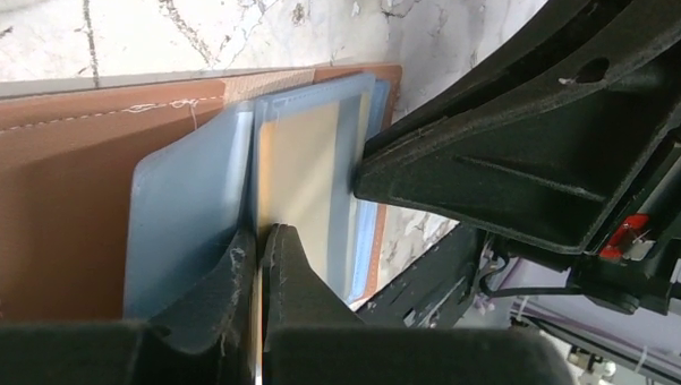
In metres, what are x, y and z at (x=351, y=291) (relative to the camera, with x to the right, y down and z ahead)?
(0.005, 0.044, 0.223)

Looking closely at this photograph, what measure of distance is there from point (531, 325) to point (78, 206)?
82.7 cm

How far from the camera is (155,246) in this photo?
0.387 ft

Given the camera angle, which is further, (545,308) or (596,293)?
(545,308)

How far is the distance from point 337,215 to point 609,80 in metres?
0.094

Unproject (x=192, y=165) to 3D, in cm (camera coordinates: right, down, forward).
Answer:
(-3.7, -0.7, 12.0)

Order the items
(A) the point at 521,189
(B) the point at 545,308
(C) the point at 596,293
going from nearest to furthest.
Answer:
(A) the point at 521,189, (C) the point at 596,293, (B) the point at 545,308

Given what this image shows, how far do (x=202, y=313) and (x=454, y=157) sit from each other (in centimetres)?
11.1

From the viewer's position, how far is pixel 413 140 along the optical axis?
0.553 feet

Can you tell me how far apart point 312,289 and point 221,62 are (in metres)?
0.062

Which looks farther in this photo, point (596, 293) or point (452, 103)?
point (596, 293)

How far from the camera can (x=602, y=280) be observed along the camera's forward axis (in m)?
0.449

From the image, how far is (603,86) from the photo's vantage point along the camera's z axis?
142 millimetres

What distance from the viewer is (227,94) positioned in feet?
0.404

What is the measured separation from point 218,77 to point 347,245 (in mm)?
98

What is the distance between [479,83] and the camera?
0.170 metres

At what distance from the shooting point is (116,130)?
0.099 m

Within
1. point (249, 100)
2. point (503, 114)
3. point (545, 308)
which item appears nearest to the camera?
point (249, 100)

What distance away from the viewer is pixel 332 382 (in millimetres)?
32

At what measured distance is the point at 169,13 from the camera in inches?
4.00

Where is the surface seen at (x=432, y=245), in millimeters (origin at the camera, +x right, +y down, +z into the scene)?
(60, 35, 336)

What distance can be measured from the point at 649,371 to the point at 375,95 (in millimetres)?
772
